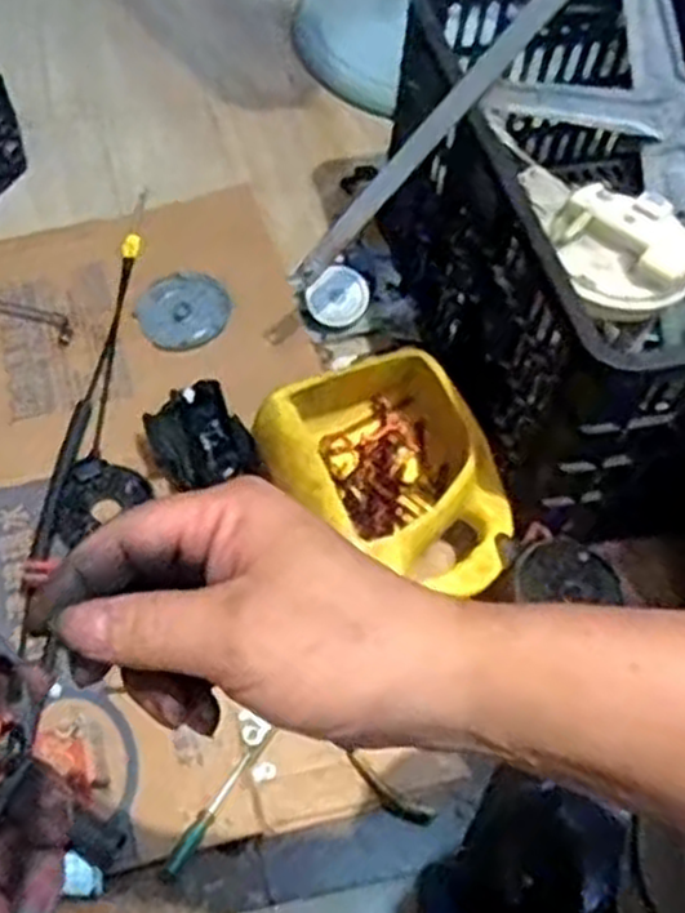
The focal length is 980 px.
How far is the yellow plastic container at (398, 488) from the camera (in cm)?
86.0
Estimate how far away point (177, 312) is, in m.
1.035
